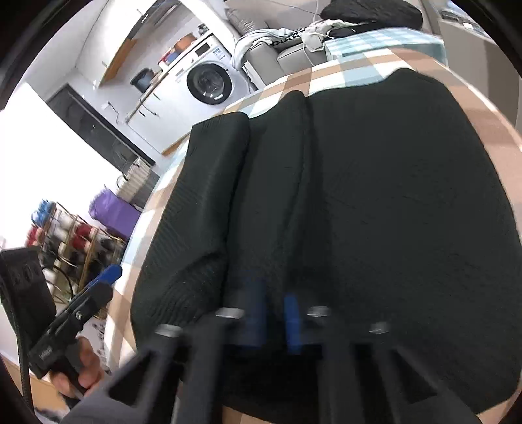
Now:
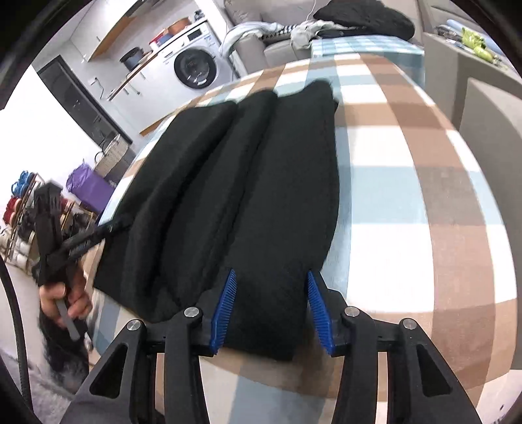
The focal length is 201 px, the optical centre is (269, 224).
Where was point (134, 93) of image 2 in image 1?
[150, 114]
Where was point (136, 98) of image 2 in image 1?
[153, 120]
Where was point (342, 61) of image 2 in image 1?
[377, 58]
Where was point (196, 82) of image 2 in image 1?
[212, 98]
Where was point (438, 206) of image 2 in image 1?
out of view
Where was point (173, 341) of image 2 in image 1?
on the gripper
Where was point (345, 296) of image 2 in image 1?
out of view
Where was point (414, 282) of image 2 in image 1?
out of view
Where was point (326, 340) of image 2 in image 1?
on the gripper
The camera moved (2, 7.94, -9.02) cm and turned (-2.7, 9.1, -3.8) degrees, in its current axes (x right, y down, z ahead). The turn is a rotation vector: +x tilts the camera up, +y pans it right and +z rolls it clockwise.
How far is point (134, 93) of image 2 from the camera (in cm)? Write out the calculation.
Same point in image 1: (150, 114)
Lens distortion: too large to triangulate
Estimated depth: about 194.2 cm
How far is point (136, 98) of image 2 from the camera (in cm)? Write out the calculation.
Same point in image 1: (153, 120)
Lens distortion: too large to triangulate
Estimated depth: about 203.9 cm
